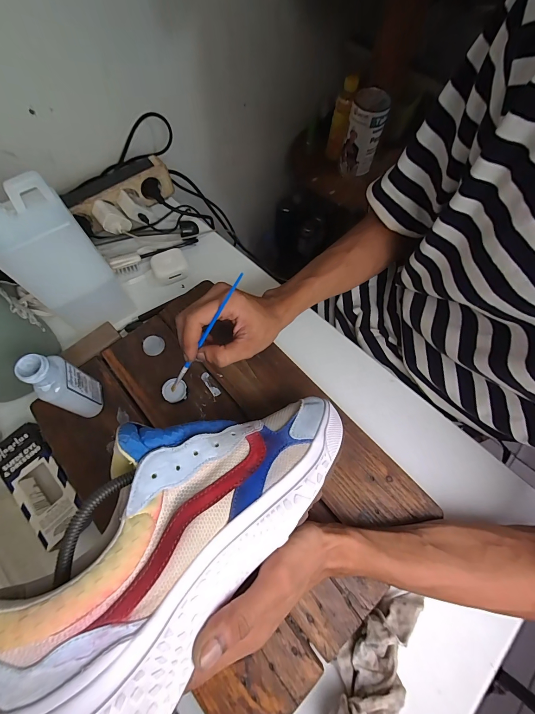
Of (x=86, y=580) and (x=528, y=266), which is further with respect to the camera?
(x=528, y=266)

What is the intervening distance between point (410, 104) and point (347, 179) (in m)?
0.237

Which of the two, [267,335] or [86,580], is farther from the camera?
[267,335]

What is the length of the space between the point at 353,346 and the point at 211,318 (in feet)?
0.762

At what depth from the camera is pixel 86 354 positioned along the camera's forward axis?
0.401 meters

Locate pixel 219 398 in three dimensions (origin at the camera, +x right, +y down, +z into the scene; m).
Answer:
(-0.059, 0.051, 0.375)

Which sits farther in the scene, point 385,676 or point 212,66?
point 212,66

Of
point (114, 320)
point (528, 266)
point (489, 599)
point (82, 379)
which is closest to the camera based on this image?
point (528, 266)

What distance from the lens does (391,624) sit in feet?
0.943

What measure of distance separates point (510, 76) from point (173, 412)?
0.414 meters

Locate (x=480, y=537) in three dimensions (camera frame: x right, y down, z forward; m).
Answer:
(0.204, 0.173, 0.292)

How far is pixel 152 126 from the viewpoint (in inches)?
23.36

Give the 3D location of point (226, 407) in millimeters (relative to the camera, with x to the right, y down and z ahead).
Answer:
(-50, 61, 370)

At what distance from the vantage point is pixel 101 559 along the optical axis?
0.583ft

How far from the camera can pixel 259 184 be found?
1.036 meters

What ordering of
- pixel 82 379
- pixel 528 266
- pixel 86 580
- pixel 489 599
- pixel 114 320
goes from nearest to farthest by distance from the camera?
pixel 86 580 < pixel 528 266 < pixel 489 599 < pixel 82 379 < pixel 114 320

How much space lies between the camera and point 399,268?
0.422 metres

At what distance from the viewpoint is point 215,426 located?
25.5cm

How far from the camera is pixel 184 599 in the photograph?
18.9 cm

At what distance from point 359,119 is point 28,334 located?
79.1 centimetres

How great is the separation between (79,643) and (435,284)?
0.408m

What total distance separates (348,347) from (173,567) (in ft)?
1.130

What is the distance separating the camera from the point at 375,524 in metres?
0.322
